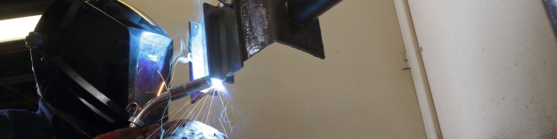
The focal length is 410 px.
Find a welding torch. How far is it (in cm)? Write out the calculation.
Position in the image: (167, 97)
Edge pixels: (128, 119), (210, 77)
Size in the image = sqrt((210 - 128)^2 + (119 - 77)^2) = 92 px
Actual size ≈ 17.0 cm
Distance from the camera = focal length * actual size / size in the image = 410 * 17.0 / 92 = 75.8 cm
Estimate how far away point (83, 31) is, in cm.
97.3
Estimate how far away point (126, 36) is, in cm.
98.1
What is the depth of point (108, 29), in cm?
98.7
